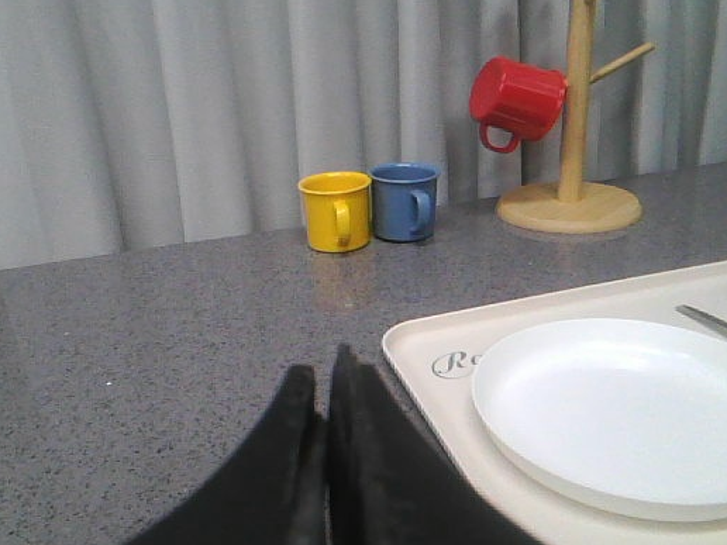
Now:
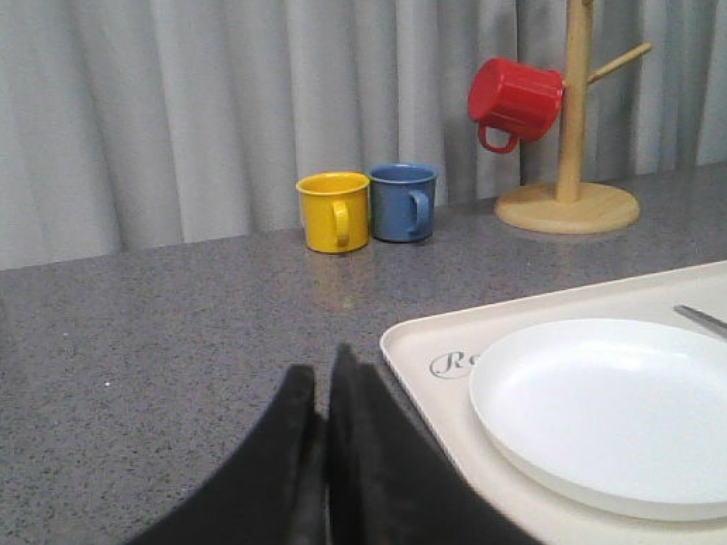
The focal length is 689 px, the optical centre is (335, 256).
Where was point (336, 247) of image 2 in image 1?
[337, 246]
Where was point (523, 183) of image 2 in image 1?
[524, 183]
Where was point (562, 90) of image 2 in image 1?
[564, 90]
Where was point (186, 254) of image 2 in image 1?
[187, 253]
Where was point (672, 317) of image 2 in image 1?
[674, 317]
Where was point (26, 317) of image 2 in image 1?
[27, 316]
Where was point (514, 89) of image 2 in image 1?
[516, 88]
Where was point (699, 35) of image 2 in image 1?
[701, 35]
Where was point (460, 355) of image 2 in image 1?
[462, 355]
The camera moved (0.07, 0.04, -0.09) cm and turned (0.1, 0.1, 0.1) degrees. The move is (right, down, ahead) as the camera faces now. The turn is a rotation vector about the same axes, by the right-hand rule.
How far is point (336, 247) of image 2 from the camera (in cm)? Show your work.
Match in image 1: (337, 246)
Lens distortion: small
Without the rotation = (337, 246) rotated by (-0.1, -0.1, -0.1) degrees = (336, 247)
Disparity in x = 336 − 336 = 0 px, too small to triangulate
Estimated depth ≈ 71.9 cm
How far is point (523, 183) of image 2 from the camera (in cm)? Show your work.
Match in image 1: (524, 183)
Lens distortion: small
Without the rotation = (524, 183) rotated by (-0.1, -0.1, -0.1) degrees = (523, 184)
Disparity in y = 184 − 183 = 1 px, too small to triangulate
Estimated depth ≈ 87.6 cm
